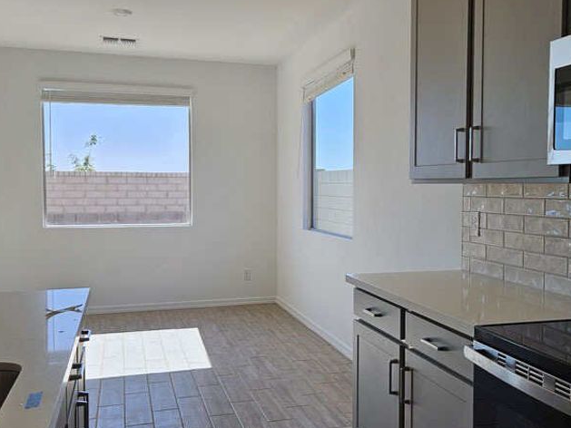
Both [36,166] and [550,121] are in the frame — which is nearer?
[550,121]

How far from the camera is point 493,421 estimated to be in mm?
1711

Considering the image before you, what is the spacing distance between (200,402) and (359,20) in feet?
9.16

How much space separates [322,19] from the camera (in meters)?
4.94

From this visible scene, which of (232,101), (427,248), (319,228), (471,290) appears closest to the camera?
(471,290)

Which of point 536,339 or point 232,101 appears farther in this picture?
point 232,101

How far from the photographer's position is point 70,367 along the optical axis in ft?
5.03

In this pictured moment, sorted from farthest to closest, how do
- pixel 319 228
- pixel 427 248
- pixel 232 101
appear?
pixel 232 101, pixel 319 228, pixel 427 248

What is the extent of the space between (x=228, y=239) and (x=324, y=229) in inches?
61.9

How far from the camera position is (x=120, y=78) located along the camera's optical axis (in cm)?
653

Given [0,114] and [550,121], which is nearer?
[550,121]

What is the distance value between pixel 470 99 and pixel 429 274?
0.86 meters

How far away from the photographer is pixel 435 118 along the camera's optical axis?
2.68m

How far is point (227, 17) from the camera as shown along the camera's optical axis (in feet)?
16.2

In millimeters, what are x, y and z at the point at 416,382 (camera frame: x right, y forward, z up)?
(470, 2236, -605)

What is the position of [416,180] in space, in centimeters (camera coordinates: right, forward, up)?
(61, 289, 15)

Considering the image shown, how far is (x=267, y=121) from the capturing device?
6.93 meters

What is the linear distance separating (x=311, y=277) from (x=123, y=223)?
218 centimetres

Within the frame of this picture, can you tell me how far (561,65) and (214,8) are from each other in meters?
3.34

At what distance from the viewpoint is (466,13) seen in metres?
2.43

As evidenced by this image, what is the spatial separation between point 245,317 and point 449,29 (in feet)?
13.9

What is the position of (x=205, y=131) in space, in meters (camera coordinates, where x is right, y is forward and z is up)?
(-0.84, 6.77, 0.88)

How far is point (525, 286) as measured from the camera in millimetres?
2443
